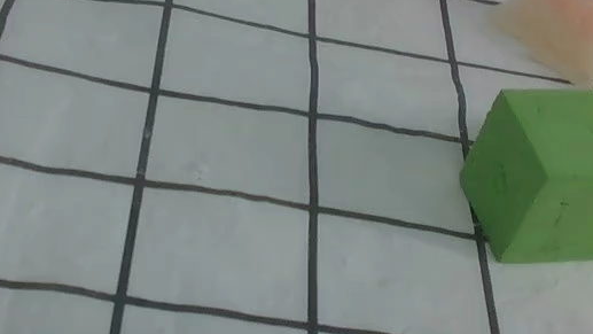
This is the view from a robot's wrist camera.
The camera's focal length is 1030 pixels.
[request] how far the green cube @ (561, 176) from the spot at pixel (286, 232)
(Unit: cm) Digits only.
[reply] 7.3
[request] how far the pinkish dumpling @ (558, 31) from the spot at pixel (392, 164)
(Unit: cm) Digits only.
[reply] 9.8
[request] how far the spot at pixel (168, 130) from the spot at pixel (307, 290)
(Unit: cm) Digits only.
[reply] 6.6
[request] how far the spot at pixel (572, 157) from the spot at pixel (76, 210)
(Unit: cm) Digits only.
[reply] 13.1
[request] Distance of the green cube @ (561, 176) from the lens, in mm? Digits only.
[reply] 269
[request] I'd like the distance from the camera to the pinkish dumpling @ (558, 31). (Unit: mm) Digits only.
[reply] 372
